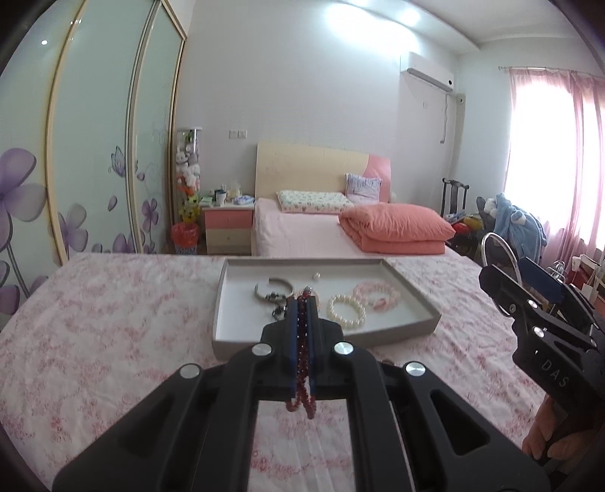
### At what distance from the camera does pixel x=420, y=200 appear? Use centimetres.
274.3 centimetres.

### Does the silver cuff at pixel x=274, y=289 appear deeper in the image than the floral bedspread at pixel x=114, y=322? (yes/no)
Yes.

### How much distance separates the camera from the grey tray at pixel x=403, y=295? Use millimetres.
392 millimetres.

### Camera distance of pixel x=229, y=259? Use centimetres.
41.1 centimetres.

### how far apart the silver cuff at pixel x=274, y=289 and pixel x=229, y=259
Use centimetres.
10.0 centimetres.

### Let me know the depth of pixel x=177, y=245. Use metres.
1.834 metres.

